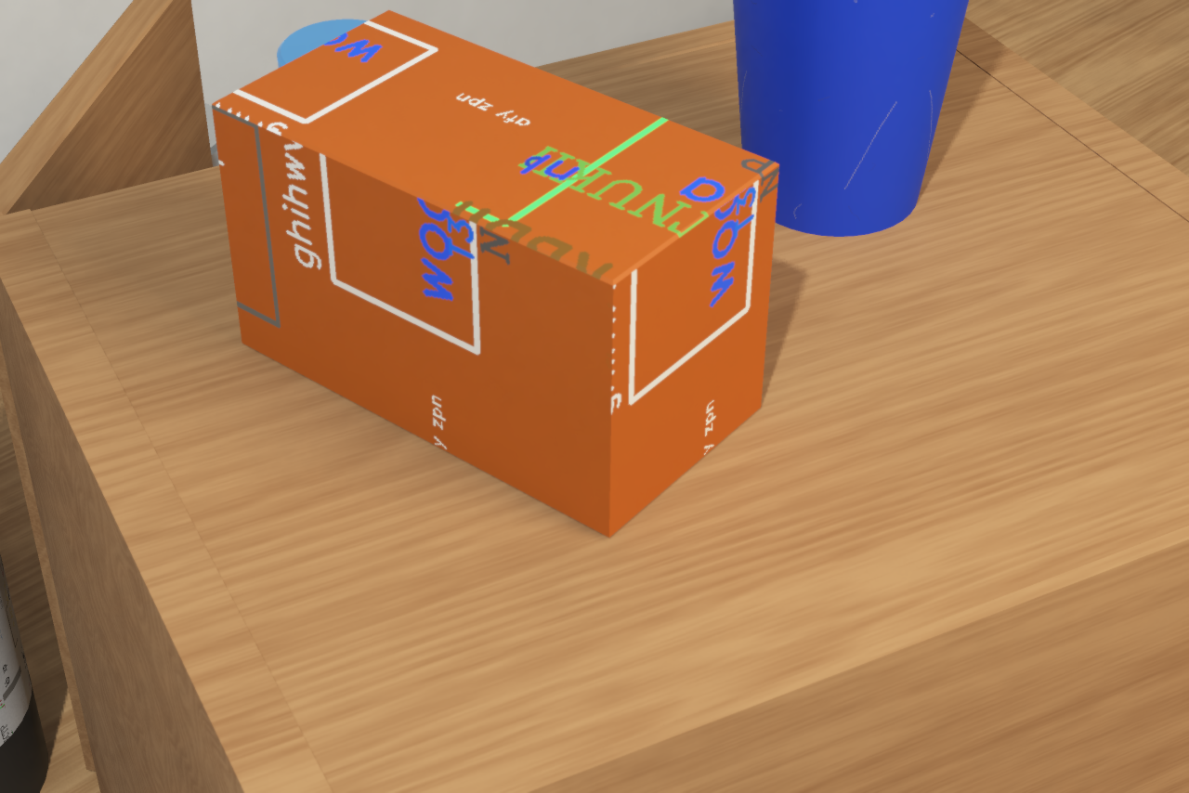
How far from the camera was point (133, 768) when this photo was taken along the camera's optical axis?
61.7 cm

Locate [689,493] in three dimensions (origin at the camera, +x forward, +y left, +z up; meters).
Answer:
(0.499, -0.024, -0.025)

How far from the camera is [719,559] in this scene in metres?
0.480

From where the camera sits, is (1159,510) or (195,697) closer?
(195,697)

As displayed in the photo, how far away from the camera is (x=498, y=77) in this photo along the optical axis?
20.11 inches

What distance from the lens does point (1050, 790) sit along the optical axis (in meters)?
0.526

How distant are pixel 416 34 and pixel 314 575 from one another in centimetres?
15.1

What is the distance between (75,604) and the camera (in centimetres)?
63.9

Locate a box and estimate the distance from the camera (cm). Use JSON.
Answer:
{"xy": [501, 261], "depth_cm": 45.9}

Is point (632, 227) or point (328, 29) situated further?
point (328, 29)

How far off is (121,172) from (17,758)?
222 mm

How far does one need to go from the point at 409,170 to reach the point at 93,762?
1.218 feet

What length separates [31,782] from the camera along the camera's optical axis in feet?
2.441

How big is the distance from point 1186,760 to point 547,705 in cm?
21.1

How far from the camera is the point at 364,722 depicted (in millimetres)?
437

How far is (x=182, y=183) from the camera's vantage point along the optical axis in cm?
61.3

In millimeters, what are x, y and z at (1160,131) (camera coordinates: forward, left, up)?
(1149, -330, 155)

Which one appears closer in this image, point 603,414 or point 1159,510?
point 603,414
